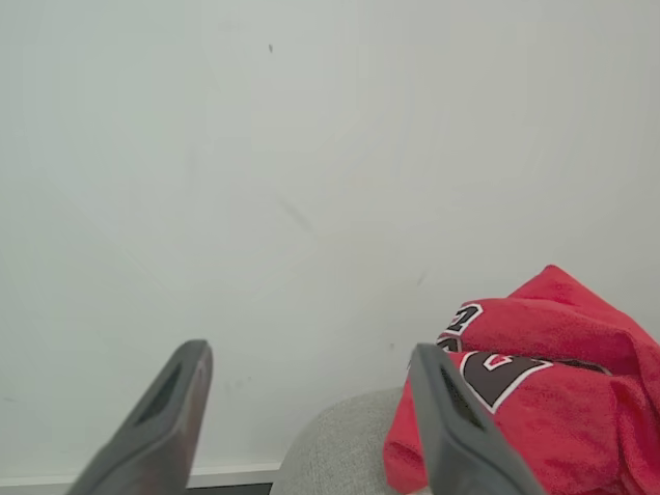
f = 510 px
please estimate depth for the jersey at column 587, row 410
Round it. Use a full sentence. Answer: Along the camera's viewing axis, the jersey at column 587, row 410 is 9 in out.
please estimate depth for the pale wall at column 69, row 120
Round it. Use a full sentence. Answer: Along the camera's viewing axis, the pale wall at column 69, row 120 is 21 in out.
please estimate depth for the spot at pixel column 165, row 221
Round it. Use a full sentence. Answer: Along the camera's viewing axis, the spot at pixel column 165, row 221 is 22 in out.
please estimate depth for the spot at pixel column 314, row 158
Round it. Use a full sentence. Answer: Along the camera's viewing axis, the spot at pixel column 314, row 158 is 22 in out.
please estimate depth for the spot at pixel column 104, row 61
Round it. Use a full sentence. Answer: Along the camera's viewing axis, the spot at pixel column 104, row 61 is 20 in out.
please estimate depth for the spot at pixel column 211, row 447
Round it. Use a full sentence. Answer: Along the camera's viewing axis, the spot at pixel column 211, row 447 is 26 in out.
